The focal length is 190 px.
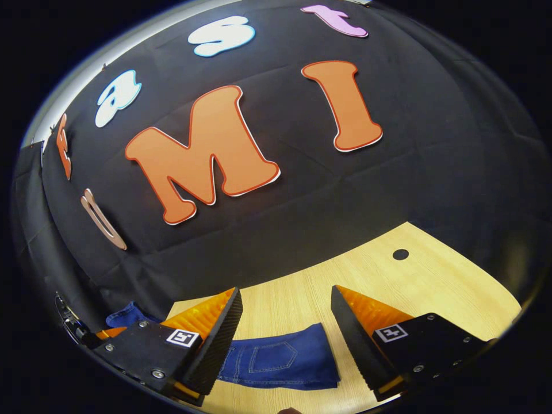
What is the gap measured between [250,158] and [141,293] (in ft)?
2.644

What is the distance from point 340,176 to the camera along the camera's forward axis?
479mm

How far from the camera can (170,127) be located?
1.236 feet

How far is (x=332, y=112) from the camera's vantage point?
40.0cm

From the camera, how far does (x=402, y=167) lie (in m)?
0.488

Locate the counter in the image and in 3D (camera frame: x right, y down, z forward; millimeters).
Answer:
(428, 282), at (409, 227, 326)

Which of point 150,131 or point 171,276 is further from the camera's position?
point 171,276

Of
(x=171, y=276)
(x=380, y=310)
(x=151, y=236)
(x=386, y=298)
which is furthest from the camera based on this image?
(x=171, y=276)

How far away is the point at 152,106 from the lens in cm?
34.6

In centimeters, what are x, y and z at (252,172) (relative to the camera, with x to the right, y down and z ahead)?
(-5.9, -9.6, 44.8)

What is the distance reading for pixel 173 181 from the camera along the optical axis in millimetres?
433

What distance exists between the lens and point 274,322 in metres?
0.436

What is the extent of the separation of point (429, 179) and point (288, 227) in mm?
586

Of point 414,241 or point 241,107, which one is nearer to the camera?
point 241,107

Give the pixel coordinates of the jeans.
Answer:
(279, 362)

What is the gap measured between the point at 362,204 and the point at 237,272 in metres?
0.490

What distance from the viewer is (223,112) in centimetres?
37.8

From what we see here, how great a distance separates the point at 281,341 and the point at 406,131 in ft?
2.567

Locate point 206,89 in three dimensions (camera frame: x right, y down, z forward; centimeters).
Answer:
(-17.6, -33.3, 34.9)
